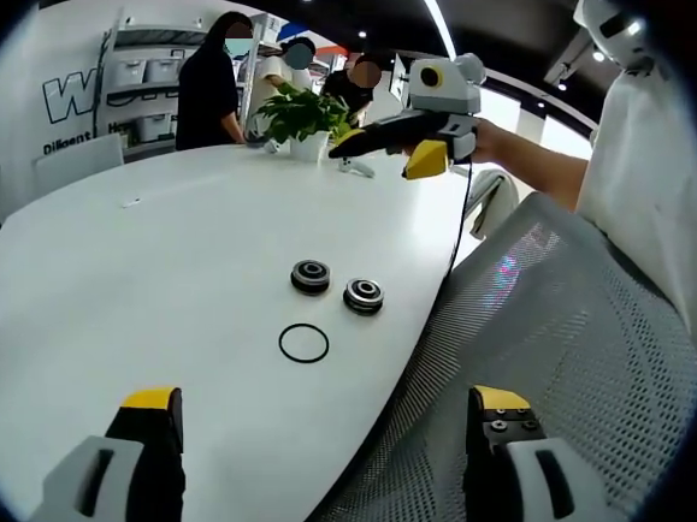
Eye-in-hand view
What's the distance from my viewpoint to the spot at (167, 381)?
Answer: Close to 14.1 centimetres.
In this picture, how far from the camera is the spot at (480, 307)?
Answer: Somewhere near 24.9 centimetres.
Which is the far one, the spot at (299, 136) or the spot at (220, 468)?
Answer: The spot at (299, 136) is the more distant one.
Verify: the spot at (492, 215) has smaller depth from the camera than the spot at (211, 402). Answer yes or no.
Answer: No
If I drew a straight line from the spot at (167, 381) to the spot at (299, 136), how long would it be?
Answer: Looks like 87.5 centimetres.
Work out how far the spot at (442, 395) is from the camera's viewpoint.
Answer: The spot at (442, 395) sits about 17.8 centimetres away.
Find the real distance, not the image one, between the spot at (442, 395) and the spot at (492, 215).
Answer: About 89.7 centimetres, straight-line.
